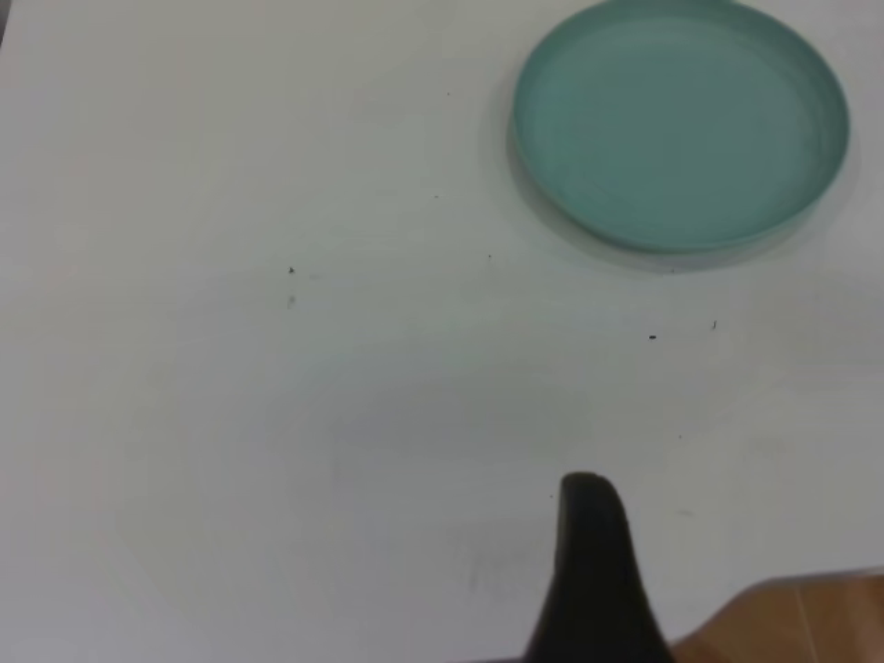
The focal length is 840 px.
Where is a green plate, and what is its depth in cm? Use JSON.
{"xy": [680, 125], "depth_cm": 53.0}
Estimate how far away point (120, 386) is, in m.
0.48
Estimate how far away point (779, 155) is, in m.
0.52
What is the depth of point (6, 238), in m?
0.53
